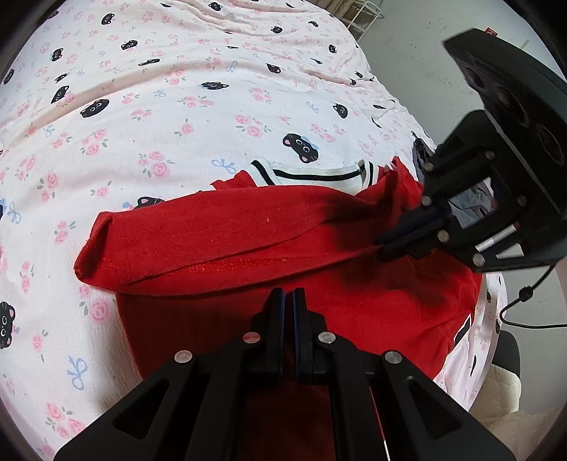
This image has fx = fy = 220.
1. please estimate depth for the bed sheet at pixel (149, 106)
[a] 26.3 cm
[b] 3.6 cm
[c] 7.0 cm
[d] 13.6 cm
d
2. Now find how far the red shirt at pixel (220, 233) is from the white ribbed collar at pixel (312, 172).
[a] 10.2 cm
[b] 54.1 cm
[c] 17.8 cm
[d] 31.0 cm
a
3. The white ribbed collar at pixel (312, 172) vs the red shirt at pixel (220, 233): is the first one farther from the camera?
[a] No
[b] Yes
b
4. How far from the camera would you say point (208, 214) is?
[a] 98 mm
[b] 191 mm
a
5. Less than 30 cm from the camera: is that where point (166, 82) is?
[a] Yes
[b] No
a
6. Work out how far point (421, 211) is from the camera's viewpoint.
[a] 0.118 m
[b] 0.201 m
a
